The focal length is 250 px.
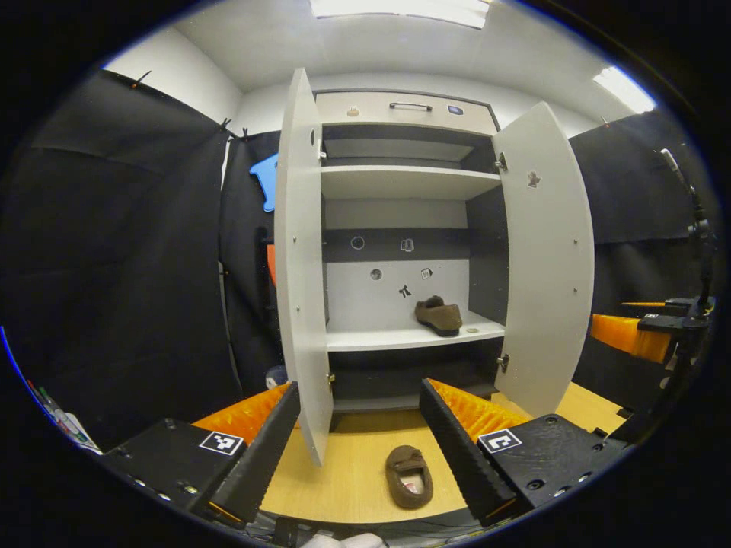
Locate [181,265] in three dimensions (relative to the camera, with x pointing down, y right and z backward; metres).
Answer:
(-0.039, -0.664, -0.698)

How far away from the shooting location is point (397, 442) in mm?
312

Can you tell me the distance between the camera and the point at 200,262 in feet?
2.60

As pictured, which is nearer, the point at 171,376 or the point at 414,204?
the point at 414,204

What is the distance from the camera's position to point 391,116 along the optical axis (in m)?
0.32

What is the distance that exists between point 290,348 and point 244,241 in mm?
841

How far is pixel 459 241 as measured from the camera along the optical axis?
1.592 feet

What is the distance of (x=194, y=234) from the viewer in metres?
0.76

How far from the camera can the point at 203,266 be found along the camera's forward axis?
810mm

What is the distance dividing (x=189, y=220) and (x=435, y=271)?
871 millimetres

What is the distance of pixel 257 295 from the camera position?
0.88 m

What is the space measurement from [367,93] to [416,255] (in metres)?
0.37

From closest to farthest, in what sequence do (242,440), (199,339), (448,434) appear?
(242,440) < (448,434) < (199,339)

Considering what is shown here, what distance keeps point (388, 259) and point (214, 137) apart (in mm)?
1003

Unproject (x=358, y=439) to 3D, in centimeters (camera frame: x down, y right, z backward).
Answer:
(31.9, -1.0, -32.4)

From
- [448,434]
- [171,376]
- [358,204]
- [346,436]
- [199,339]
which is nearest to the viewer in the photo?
[448,434]

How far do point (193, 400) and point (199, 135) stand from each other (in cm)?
121.7

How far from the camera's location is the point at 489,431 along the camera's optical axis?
7.0 centimetres

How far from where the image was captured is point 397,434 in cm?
33.3

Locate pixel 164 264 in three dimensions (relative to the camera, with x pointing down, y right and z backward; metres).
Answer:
(-0.040, -0.684, -0.620)

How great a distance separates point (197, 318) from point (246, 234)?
1.398 ft

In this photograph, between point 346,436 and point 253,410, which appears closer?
point 253,410

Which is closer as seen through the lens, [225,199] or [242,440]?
[242,440]
